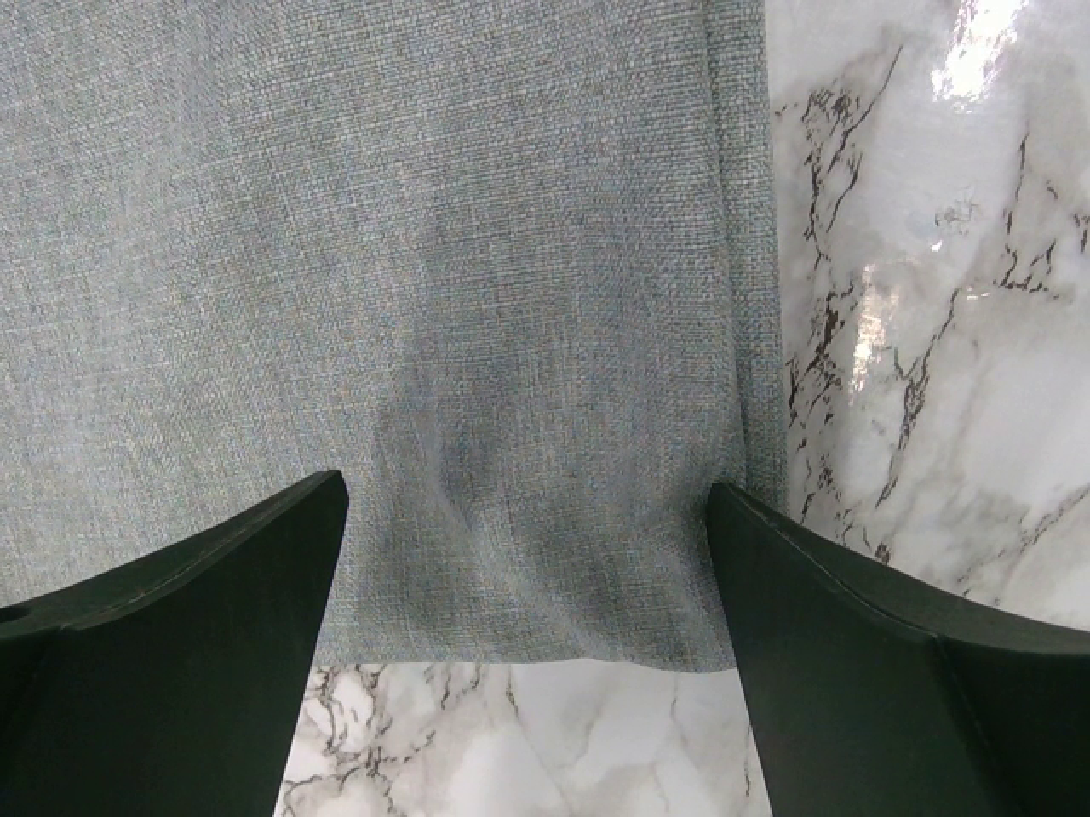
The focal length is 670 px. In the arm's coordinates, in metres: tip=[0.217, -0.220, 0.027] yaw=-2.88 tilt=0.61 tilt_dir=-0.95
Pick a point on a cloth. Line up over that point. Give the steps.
Cloth: at (440, 251)
Where the gripper would land: (525, 494)
Gap right in the image ≈ -0.019 m
Gap up in the image ≈ 0.054 m
Image right, in the arm's axes = (cos(yaw), sin(yaw)) = (cos(-2.88), sin(-2.88)) = (-0.966, -0.259)
Image up, in the arm's axes = (-sin(yaw), cos(yaw)) = (0.259, -0.966)
Move = gap right · image right + gap up · image up = -0.019 · (-0.966, -0.259) + 0.054 · (0.259, -0.966) = (0.032, -0.047) m
Goal = tip + move = (0.217, -0.220) + (0.032, -0.047) = (0.249, -0.267) m
Distance to move = √(0.032² + (-0.047)²) = 0.057 m
Lined up already (within 0.02 m)? 0.057 ≥ 0.02, so no
